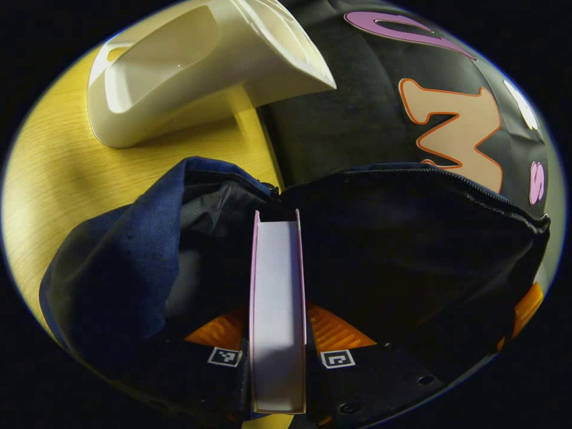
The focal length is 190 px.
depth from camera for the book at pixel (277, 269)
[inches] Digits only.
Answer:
4.7
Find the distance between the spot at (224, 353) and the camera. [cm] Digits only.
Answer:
5.9
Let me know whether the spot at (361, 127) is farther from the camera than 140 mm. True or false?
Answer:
true
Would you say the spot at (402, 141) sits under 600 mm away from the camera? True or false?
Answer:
true
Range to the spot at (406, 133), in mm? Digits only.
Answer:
298
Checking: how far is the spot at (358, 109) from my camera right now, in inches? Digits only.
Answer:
12.1
